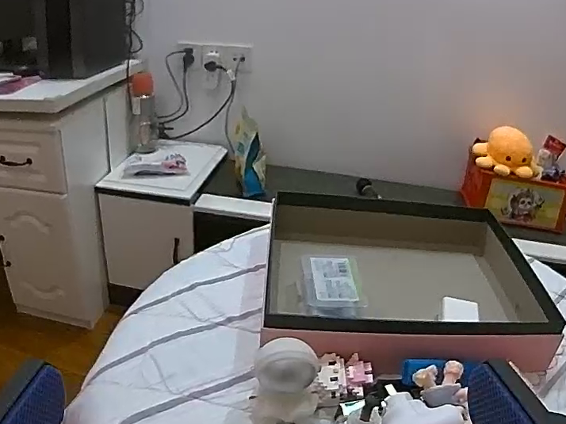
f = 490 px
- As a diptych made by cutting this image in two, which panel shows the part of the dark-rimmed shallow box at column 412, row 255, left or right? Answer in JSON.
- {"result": "right"}
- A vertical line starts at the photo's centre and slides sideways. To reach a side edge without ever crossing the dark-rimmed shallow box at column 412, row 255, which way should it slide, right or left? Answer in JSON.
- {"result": "left"}
